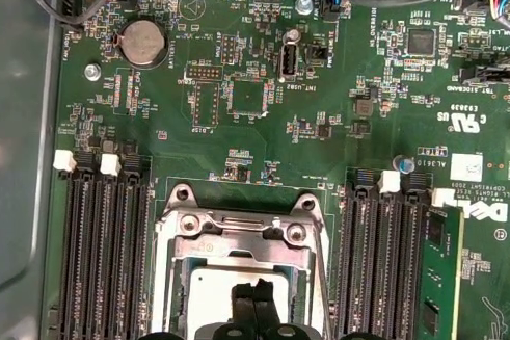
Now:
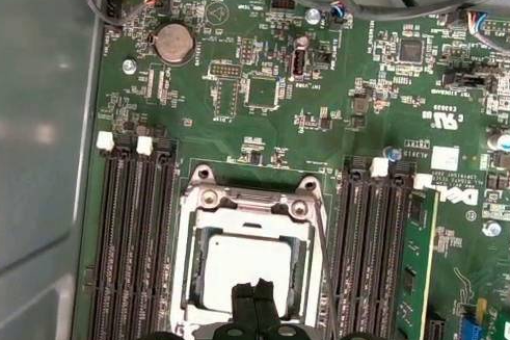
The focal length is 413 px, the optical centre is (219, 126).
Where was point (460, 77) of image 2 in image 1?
[482, 70]
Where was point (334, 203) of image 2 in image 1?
[337, 224]
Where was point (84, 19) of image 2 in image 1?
[36, 18]
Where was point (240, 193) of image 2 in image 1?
[226, 217]
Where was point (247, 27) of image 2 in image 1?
[228, 21]
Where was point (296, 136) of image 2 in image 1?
[290, 147]
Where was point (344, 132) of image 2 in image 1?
[346, 140]
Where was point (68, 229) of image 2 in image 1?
[26, 264]
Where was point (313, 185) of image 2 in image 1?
[311, 204]
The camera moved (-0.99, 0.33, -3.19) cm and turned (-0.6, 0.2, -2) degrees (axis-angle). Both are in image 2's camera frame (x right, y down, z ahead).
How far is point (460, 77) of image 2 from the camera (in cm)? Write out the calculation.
In image 1: (482, 70)
Lens distortion: small
Corrected for the turn = (482, 70) rotated by (0.6, -0.2, 2) degrees = (482, 75)
Disparity in x = 482 − 460 = 22 px
Pixels from centre = 482 − 219 = 263 px
Depth = (focal length × move right − pixels from centre × move ahead) / disparity = (413 × (-0.99) − 263 × (-3.19)) / 22 = (-408.87 − (-838.97)) / 22 = 430.1 / 22 = 19.6 cm
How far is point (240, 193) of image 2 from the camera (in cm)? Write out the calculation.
In image 1: (226, 217)
Lens distortion: small
Corrected for the turn = (226, 217) rotated by (0.6, -0.2, 2) degrees = (221, 213)
Disparity in y = 213 − 193 = 20 px
Pixels from centre = 213 − 126 = 87 px
Depth = (focal length × move down − pixels from centre × move ahead) / disparity = (413 × 0.33 − 87 × (-3.19)) / 20 = (136.29 − (-277.53)) / 20 = 413.82 / 20 = 20.7 cm
